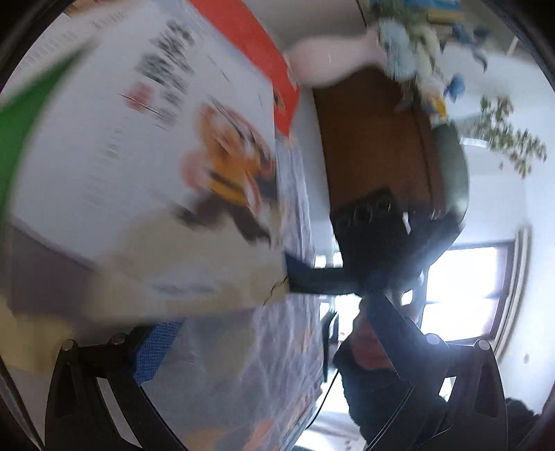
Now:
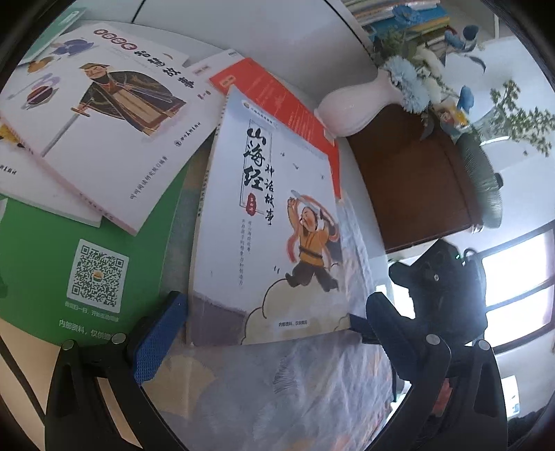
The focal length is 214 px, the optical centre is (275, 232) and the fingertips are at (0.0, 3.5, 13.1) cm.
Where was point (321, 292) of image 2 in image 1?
[241, 243]
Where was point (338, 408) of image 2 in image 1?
[255, 390]
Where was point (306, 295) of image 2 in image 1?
[214, 244]
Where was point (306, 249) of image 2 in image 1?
[220, 176]
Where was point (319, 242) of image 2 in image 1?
[243, 171]
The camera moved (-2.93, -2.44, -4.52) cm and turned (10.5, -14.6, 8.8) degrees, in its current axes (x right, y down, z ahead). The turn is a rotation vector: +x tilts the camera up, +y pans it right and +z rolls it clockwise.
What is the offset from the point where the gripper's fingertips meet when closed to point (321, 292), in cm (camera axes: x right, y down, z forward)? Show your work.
Match in image 1: (241, 243)
Lens distortion: too large to triangulate
Depth ≈ 19.5 cm
Right of the camera ≈ 4.5 cm
Down from the camera ≈ 5.8 cm
Offset = (right, down, depth) − fingertips = (4.5, 5.8, 19.5) − (0.0, 3.5, 13.1) = (4.5, 2.3, 6.4) cm
Between the fingers? no
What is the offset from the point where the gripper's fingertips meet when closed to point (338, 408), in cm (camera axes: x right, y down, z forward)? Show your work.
Match in image 1: (255, 390)
Lens distortion: too large to triangulate
Depth ≈ 18.1 cm
Right of the camera ≈ 7.6 cm
Down from the camera ≈ 21.0 cm
Offset = (right, down, depth) − fingertips = (7.6, 21.0, 18.1) − (0.0, 3.5, 13.1) = (7.6, 17.5, 5.0) cm
Between the fingers? no
